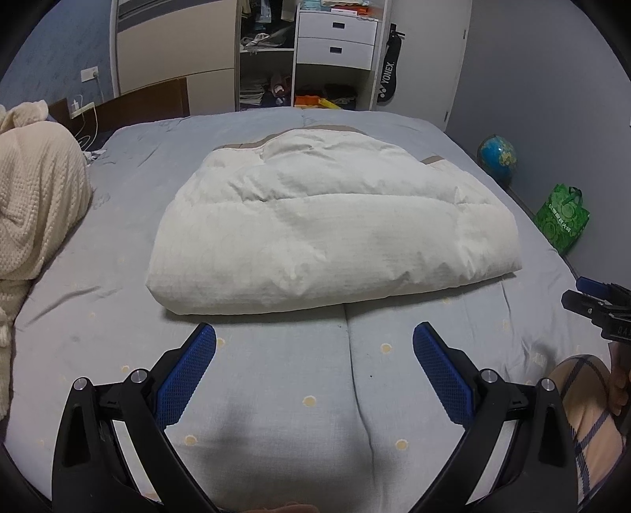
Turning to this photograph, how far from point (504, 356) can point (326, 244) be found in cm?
29.4

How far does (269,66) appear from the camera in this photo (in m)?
1.357

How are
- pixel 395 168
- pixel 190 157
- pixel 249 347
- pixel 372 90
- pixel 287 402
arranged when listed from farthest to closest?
pixel 372 90
pixel 190 157
pixel 395 168
pixel 249 347
pixel 287 402

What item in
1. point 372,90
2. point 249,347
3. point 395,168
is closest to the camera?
point 249,347

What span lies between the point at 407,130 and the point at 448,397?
95.3cm

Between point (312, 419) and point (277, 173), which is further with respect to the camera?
point (277, 173)

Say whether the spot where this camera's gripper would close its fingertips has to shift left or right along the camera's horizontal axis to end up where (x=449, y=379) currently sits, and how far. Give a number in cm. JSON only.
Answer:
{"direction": "right", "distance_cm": 4.9}

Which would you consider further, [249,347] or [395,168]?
[395,168]

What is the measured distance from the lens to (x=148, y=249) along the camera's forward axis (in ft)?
1.032

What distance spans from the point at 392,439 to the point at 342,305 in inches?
6.60

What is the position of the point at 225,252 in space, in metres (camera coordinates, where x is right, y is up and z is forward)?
(-0.088, 0.006, 0.225)

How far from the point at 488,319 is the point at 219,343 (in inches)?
14.25

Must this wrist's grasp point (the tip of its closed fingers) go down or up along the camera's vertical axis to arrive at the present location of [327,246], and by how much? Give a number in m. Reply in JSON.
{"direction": "up", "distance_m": 0.047}

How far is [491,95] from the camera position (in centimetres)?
121.7

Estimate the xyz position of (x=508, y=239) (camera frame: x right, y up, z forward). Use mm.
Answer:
(311, 31, 301)

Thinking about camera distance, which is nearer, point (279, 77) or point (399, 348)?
point (399, 348)

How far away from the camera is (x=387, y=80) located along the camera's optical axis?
5.178ft

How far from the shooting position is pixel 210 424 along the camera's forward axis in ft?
0.580

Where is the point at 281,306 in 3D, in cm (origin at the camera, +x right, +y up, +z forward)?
(-3.5, -4.8, 24.1)

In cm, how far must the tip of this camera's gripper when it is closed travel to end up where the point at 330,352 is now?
13.5

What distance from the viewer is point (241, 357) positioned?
0.232 m

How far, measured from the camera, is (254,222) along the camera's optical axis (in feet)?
0.795

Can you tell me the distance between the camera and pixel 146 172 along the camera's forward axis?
0.499 meters

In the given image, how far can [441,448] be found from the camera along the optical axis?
0.168m

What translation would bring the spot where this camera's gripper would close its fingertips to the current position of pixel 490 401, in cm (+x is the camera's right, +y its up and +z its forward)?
(5.3, -0.9, -8.0)

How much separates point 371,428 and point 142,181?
2.190 feet

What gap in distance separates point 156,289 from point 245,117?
79.5 centimetres
